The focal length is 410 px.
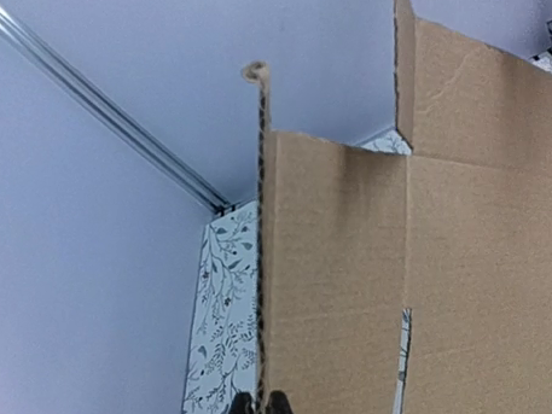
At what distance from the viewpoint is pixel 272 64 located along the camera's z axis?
2.092ft

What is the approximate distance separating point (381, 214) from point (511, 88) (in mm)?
98

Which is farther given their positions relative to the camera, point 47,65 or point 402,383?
point 47,65

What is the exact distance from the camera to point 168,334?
0.628 meters

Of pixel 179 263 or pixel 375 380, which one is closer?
pixel 375 380

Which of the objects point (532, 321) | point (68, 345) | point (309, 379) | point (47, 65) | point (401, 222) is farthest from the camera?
point (47, 65)

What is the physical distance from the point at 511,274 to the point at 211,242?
25.79 inches

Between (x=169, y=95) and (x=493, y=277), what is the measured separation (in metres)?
0.630

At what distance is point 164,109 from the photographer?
703 mm

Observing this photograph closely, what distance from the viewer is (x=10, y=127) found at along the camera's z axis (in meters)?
0.511

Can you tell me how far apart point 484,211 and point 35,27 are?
70.6 centimetres

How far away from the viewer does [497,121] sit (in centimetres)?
16.7

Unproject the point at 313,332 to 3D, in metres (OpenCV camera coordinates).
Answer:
(0.012, 0.041, 0.130)

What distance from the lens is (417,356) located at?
149 millimetres

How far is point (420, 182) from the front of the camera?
0.153 metres

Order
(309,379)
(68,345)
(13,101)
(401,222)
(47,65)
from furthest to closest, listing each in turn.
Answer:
1. (47,65)
2. (13,101)
3. (68,345)
4. (401,222)
5. (309,379)

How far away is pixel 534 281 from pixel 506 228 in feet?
0.115

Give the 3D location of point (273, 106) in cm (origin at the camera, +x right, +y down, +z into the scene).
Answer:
(-0.4, -17.4, 70.1)

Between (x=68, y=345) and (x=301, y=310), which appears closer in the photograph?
(x=301, y=310)

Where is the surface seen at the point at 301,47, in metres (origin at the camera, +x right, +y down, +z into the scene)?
(0.041, -0.249, 0.612)

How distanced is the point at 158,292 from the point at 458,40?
0.602 metres

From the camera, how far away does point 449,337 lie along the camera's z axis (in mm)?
155

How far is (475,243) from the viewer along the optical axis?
0.161m
